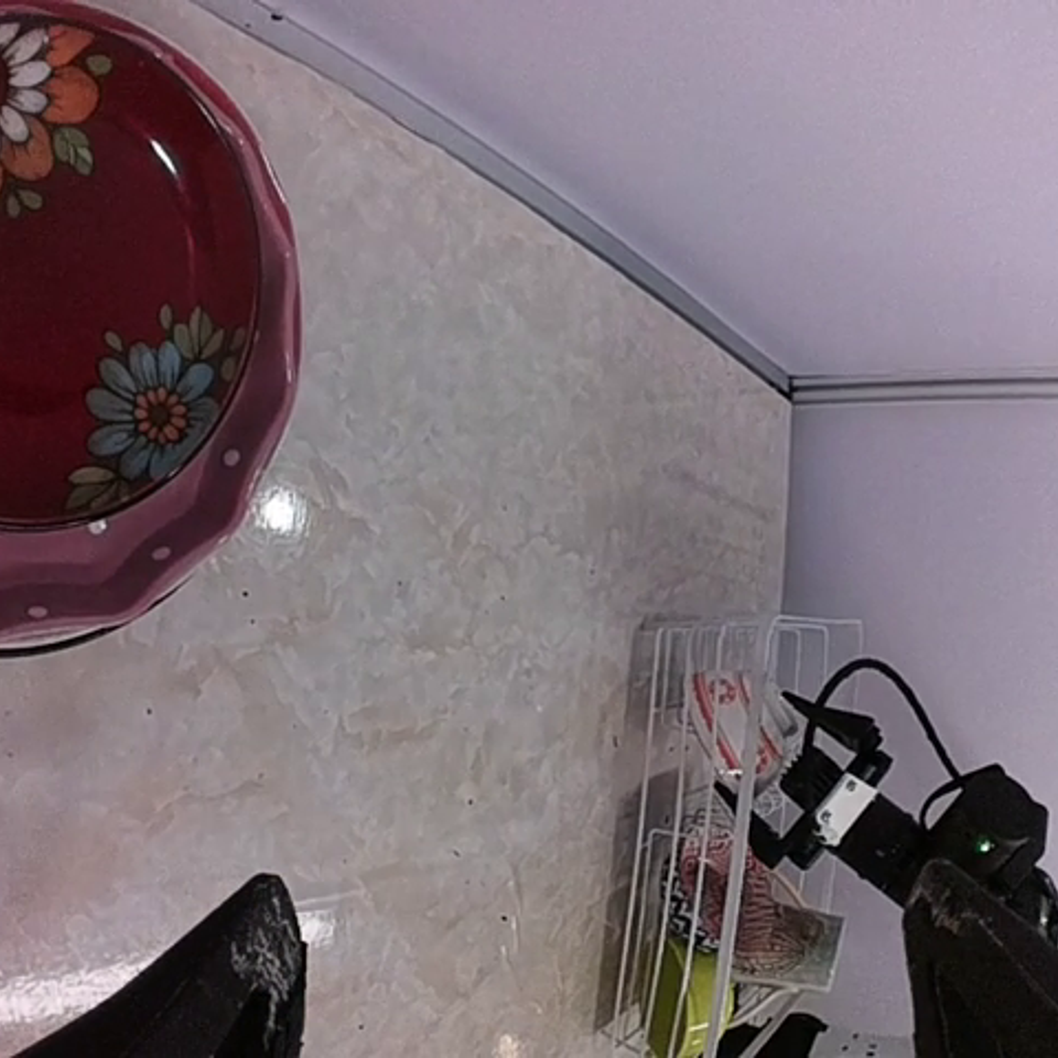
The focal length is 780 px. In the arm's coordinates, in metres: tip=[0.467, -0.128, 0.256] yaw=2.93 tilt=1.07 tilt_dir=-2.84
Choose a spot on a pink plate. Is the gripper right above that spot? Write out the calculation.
Pink plate: at (115, 441)
Where the gripper would land: (18, 680)
Offset right in the picture: about 0.019 m
Offset up in the picture: about 0.080 m
Picture right, in the arm's axes = (cos(yaw), sin(yaw)) = (cos(2.93), sin(2.93)) = (-0.978, 0.210)
Picture up, in the arm's axes = (-sin(yaw), cos(yaw)) = (-0.210, -0.978)
Move = offset right * picture right + offset up * picture up = 0.019 * (-0.978, 0.210) + 0.080 * (-0.210, -0.978) = (-0.035, -0.074) m
Target = tip + move = (0.467, -0.128) + (-0.035, -0.074) = (0.432, -0.202) m
Distance to move = sqrt((-0.035)^2 + (-0.074)^2) = 0.082 m
Lined up (within 0.02 m)? 0.082 >= 0.02, so no
